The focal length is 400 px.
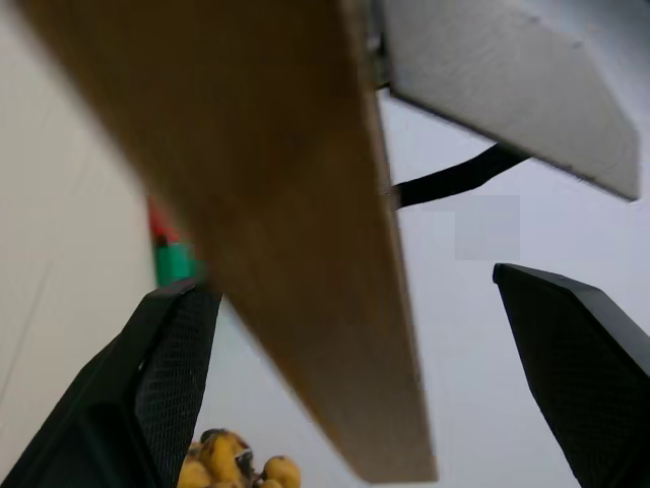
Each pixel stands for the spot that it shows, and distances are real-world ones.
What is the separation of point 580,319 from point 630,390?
1.4 centimetres

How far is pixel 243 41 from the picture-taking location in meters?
0.057

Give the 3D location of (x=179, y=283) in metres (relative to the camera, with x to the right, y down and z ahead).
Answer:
(-0.029, 0.008, 0.083)

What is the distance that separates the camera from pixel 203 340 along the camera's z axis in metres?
0.085

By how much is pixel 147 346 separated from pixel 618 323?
7.8 centimetres

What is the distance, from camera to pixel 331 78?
61mm

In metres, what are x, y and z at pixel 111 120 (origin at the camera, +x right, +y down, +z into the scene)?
(-0.034, -0.020, 0.064)

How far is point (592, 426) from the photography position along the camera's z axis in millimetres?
66

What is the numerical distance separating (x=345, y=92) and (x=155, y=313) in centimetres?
5.0

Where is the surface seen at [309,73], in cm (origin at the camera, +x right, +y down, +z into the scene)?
(-0.2, -2.6, 6.0)

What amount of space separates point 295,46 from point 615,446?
0.080 m

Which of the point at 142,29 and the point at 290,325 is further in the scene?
the point at 290,325

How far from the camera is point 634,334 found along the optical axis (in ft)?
0.211

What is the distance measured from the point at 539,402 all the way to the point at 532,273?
0.027 meters

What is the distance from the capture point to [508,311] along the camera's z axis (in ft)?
0.321

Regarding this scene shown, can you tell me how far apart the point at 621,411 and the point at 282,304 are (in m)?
0.061

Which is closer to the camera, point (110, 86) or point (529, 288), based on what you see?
point (110, 86)

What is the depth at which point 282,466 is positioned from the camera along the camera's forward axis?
1.640 ft

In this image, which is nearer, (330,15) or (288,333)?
(330,15)

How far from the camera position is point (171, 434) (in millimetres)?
69

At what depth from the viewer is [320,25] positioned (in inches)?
2.21
